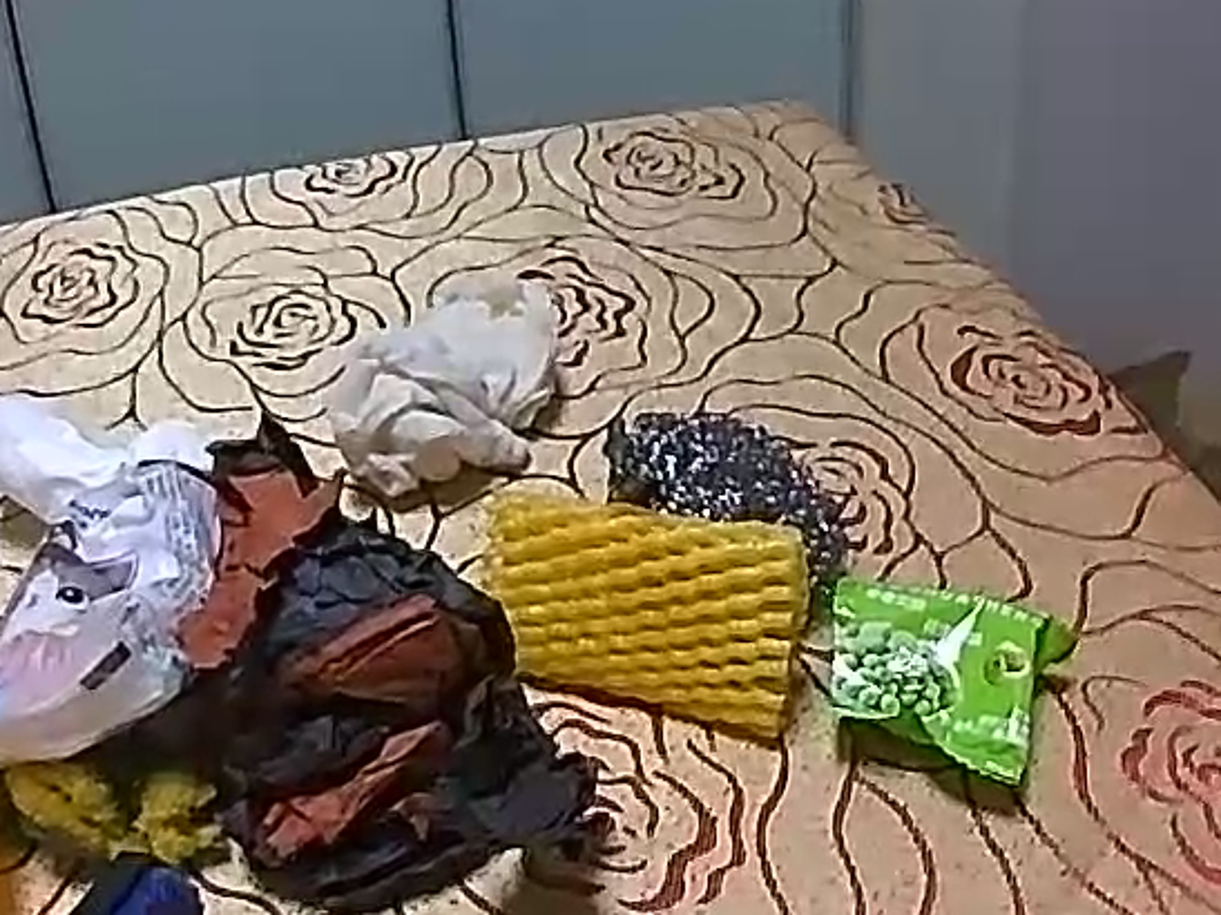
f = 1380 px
### After mirroring the image left-to-right, which would appear higher, the grey scrubber at (x=733, y=483) or the green snack packet at (x=945, y=672)?
the grey scrubber

### To shift the view from the white crumpled tissue at (x=454, y=382) toward the grey scrubber at (x=733, y=483), should the camera pan right or left?
right

### When the wrist drifts right in the image from above the grey scrubber at (x=733, y=483), is it going toward or away from the white crumpled tissue at (x=454, y=382)?
away from

### If this shot were printed on clear film and looked at from the front, would the black crumpled wrapper at (x=376, y=719) appear on the left or right of the green snack packet at (x=945, y=672)?
left

### In a selfie-style mirrored version of this photo, is the black crumpled wrapper at (x=376, y=719) on the left side?
no

### Trimming the image from the top edge downward, which of the white crumpled tissue at (x=454, y=382) or the black crumpled wrapper at (x=376, y=719) stays visible longer?
the black crumpled wrapper

